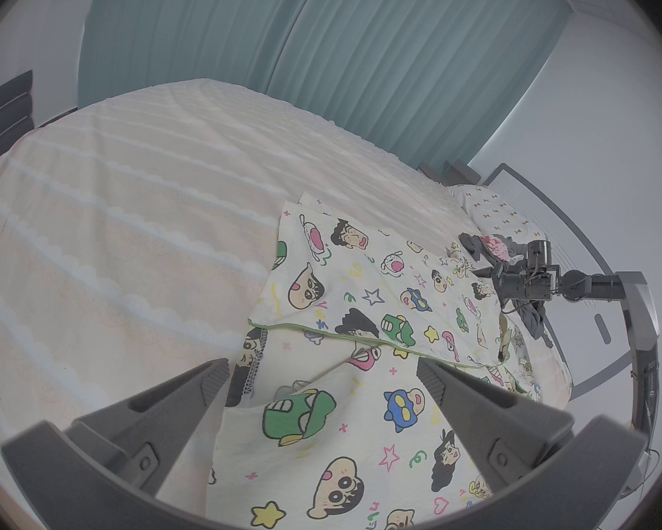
> What's the difference between how far the point at [330, 354] is and how far the point at [236, 410] is from the camera in inches? No need to be exact. Digits only.
3
> Estimate how far from the lens the point at [323, 400] is. Give it in inches. No need to be exact. Digits only.
5
> Work out how far the point at [450, 348] is from the camera's viewpoint. Give it in inches. No need to be exact. Digits only.
9
> How far does the point at [278, 90] lie from the point of view of this shot in inches? No need to be exact. Digits only.
39
> How far does the point at [367, 441] lie from the point of view of this shot in inches? No need to be exact. Digits only.
5
